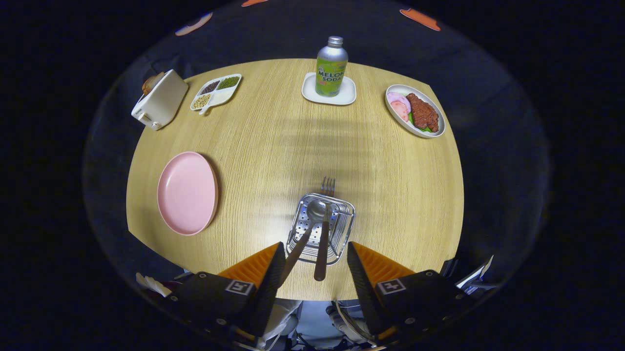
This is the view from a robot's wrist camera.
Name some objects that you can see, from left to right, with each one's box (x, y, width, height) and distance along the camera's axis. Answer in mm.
1. pink plate: [157, 152, 61, 83]; 277 mm
2. white divided dish: [190, 74, 52, 41]; 319 mm
3. white divided dish: [302, 72, 54, 33]; 342 mm
4. white divided dish: [385, 84, 60, 54]; 343 mm
5. brown fried meat: [406, 93, 32, 39]; 316 mm

